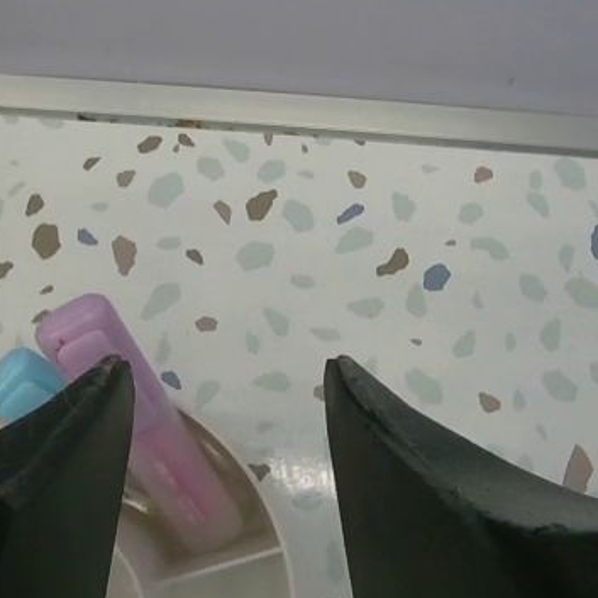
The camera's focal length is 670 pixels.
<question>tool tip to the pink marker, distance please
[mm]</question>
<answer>59</answer>
